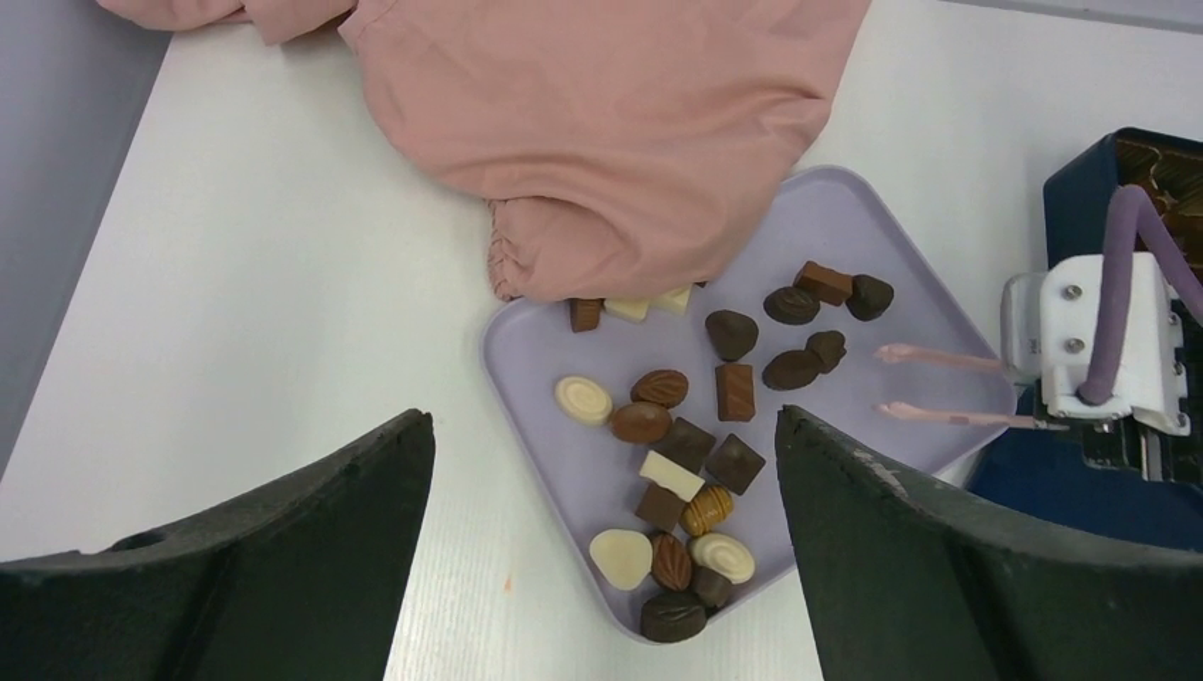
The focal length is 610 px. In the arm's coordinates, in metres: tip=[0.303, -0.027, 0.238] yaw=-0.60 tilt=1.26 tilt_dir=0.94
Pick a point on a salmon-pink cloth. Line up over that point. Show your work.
Salmon-pink cloth: pixel (620, 114)
Going straight down, the gripper lands at: (575, 515)
Gap right in the picture ≈ 0.024 m
Gap up in the picture ≈ 0.252 m
Picture right, in the arm's axes = (cos(yaw), sin(yaw)) = (cos(-0.60), sin(-0.60)) = (0.825, -0.565)
Picture up, in the arm's axes = (-sin(yaw), cos(yaw)) = (0.565, 0.825)
Move = gap right · picture right + gap up · picture up = 0.024 · (0.825, -0.565) + 0.252 · (0.565, 0.825) = (0.162, 0.194) m
New position = tip + move = (0.303, -0.027) + (0.162, 0.194) = (0.465, 0.167) m
Length of the move = √(0.162² + 0.194²) = 0.253 m
Lined up to begin with (within 0.02 m)? 0.253 ≥ 0.02, so no
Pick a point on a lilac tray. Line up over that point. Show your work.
Lilac tray: pixel (829, 226)
Going straight down, the gripper lands at: (575, 515)
Gap right in the picture ≈ 0.180 m
Gap up in the picture ≈ 0.202 m
Picture right, in the arm's axes = (cos(yaw), sin(yaw)) = (cos(-0.60), sin(-0.60)) = (0.825, -0.565)
Picture up, in the arm's axes = (-sin(yaw), cos(yaw)) = (0.565, 0.825)
Move = gap right · picture right + gap up · picture up = 0.180 · (0.825, -0.565) + 0.202 · (0.565, 0.825) = (0.263, 0.065) m
New position = tip + move = (0.303, -0.027) + (0.263, 0.065) = (0.566, 0.038) m
Length of the move = √(0.263² + 0.065²) = 0.271 m
Lined up to begin with (within 0.02 m)? 0.271 ≥ 0.02, so no
